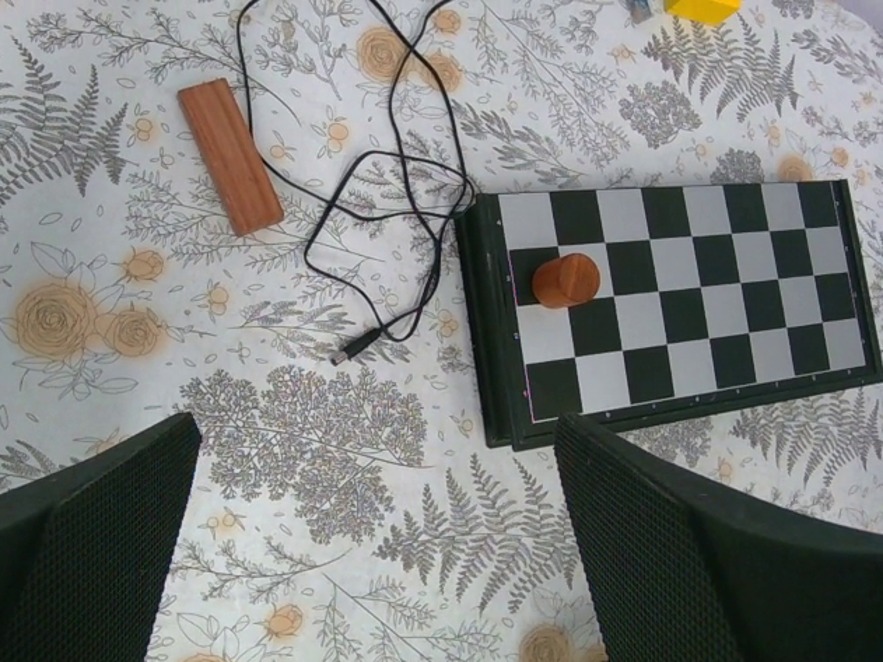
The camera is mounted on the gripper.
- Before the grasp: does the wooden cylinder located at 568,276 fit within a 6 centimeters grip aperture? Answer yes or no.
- Yes
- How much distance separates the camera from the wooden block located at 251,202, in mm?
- Approximately 352 millimeters
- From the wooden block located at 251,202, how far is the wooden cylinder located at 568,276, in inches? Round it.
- Approximately 7 inches
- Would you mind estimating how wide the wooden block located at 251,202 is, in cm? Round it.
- Approximately 3 centimeters
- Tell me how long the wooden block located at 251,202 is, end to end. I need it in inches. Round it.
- Approximately 4 inches
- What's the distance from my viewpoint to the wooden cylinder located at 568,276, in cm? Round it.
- Approximately 34 centimeters
